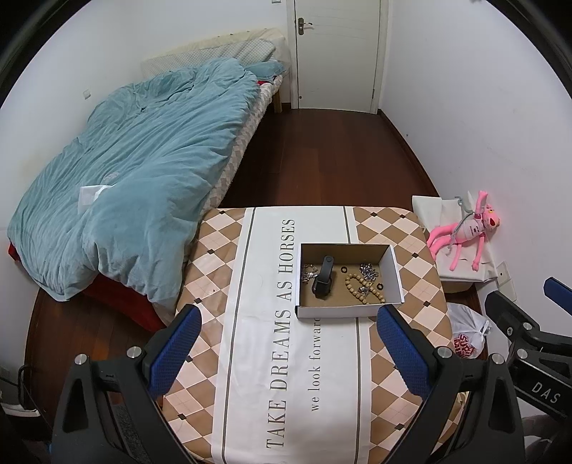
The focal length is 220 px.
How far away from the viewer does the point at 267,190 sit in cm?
125.5

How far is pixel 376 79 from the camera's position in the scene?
1.613m

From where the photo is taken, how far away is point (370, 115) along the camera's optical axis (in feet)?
6.369

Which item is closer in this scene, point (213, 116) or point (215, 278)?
point (215, 278)

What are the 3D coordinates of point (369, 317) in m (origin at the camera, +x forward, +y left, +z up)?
(0.375, -0.154, -0.142)

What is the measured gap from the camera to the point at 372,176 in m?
1.313

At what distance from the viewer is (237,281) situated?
1.415ft

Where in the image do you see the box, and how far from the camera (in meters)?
(349, 310), 0.338 meters

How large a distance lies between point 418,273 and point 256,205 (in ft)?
3.080

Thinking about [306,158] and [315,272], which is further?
[306,158]

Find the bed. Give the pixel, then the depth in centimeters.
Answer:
(118, 296), 46.6 centimeters

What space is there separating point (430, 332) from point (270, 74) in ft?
5.874

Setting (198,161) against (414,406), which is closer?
(414,406)

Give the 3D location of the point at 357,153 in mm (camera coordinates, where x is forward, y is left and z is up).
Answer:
(1471, -521, 662)

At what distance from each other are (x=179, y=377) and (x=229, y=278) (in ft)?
0.748

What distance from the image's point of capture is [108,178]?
546mm

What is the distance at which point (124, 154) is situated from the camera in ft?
2.041

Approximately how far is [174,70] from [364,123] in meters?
1.766

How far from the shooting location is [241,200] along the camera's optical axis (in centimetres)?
122.0
